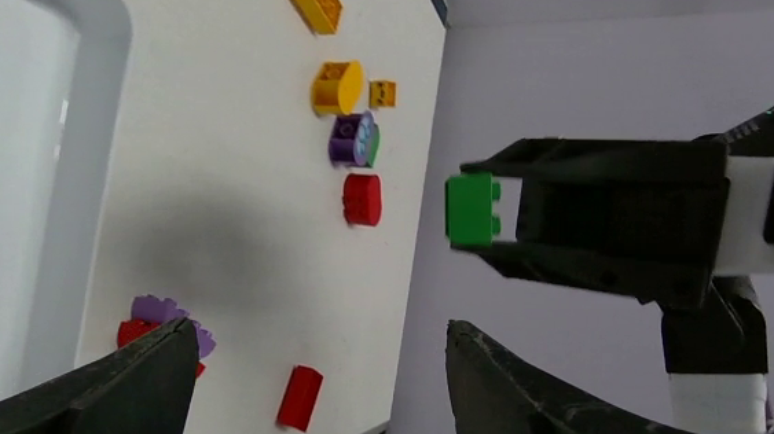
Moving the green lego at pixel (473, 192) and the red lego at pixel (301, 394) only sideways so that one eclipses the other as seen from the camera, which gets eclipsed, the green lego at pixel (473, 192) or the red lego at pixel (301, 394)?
the red lego
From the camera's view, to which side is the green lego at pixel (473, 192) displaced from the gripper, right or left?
right
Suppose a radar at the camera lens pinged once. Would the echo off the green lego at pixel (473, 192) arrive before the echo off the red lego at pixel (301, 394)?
yes
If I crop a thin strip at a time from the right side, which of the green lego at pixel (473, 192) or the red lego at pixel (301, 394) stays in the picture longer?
the red lego
